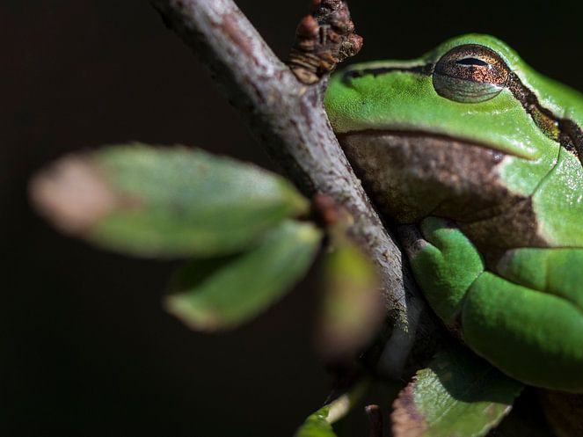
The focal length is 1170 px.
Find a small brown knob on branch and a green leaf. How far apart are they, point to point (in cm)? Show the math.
Small brown knob on branch: at (323, 39), depth ≈ 7.3 cm
Green leaf: at (163, 200), depth ≈ 6.1 cm
Difference across the image ≈ 1.3 cm
Depth difference = 7.3 - 6.1 = 1.2 cm
Distance = √(difference across the image² + depth difference²) = √(1.3² + 1.2²) = 1.8 cm
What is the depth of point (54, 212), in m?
0.058
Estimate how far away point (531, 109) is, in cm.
9.0
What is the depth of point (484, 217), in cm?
8.7
